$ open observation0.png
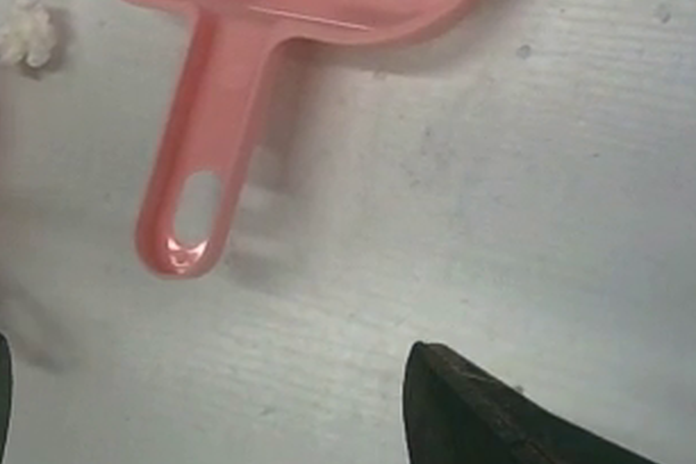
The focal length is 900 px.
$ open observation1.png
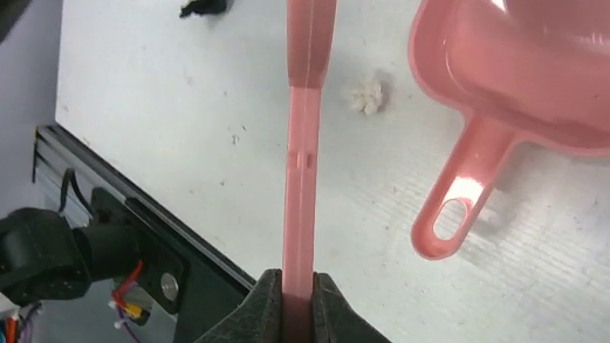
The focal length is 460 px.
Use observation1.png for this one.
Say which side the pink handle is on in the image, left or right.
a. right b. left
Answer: a
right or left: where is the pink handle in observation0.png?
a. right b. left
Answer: b
